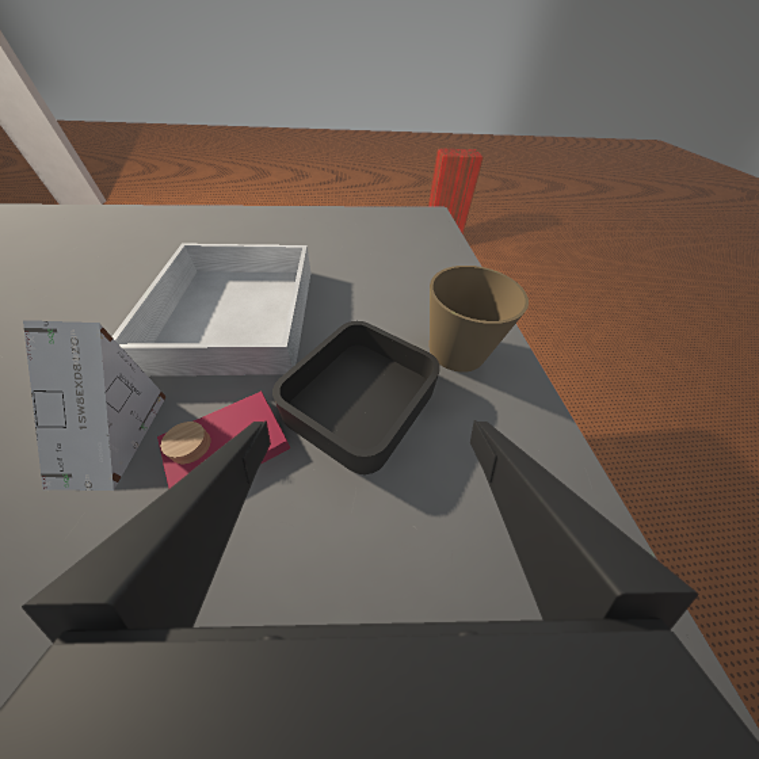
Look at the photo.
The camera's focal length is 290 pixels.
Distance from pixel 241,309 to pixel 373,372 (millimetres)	188
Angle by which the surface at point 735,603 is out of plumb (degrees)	90
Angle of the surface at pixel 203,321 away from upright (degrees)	90
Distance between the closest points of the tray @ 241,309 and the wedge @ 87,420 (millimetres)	23
